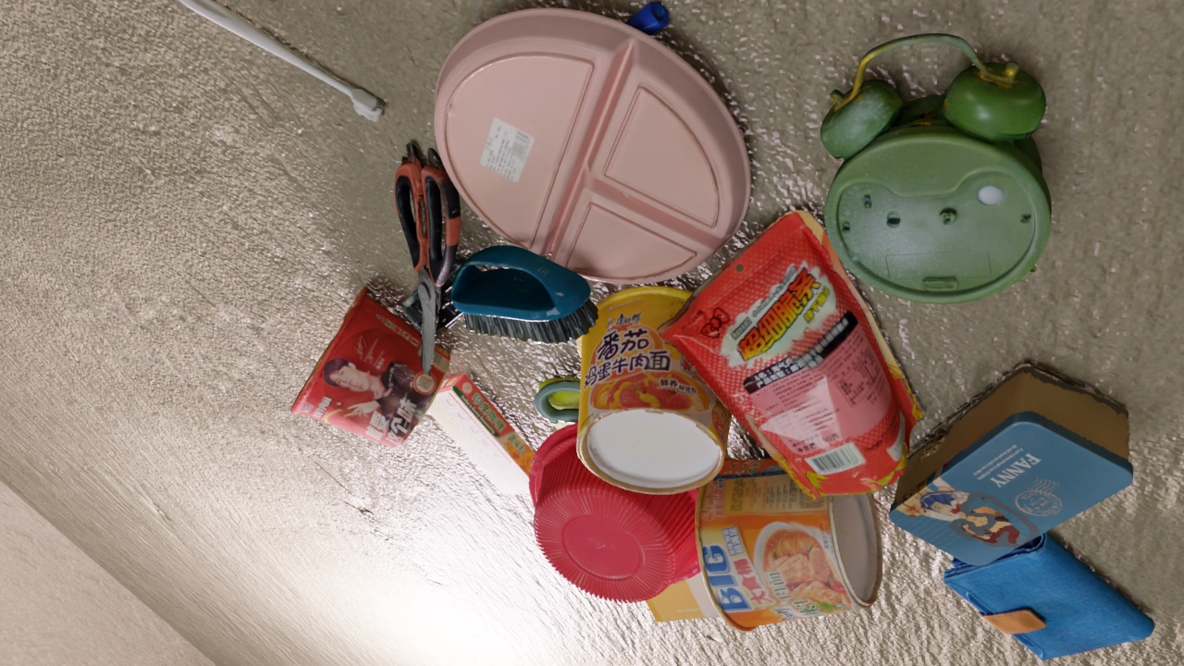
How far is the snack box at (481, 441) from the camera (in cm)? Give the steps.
Edges: (437, 392), (529, 494)
Actual size ≈ 14.7 cm
Size in the image = √((529 - 437)² + (494 - 392)²) = 137 px
Focal length ≈ 850 px
Depth = focal length × actual size / size in the image = 850 × 14.7 / 137 = 91.2 cm
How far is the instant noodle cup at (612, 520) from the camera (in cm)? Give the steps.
Edges: (575, 425), (575, 585)
Actual size ≈ 14.5 cm
Size in the image = 585 - 425 = 160 px
Depth = focal length × actual size / size in the image = 850 × 14.5 / 160 = 77.0 cm
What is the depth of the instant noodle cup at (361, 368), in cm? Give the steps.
Edges: (367, 289), (293, 413)
Actual size ≈ 14.0 cm
Size in the image = √((367 - 293)² + (413 - 289)²) = 144 px
Depth = focal length × actual size / size in the image = 850 × 14.0 / 144 = 82.6 cm
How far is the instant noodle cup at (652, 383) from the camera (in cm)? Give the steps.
Edges: (655, 286), (655, 494)
Actual size ≈ 16.0 cm
Size in the image = 494 - 286 = 208 px
Depth = focal length × actual size / size in the image = 850 × 16.0 / 208 = 65.4 cm
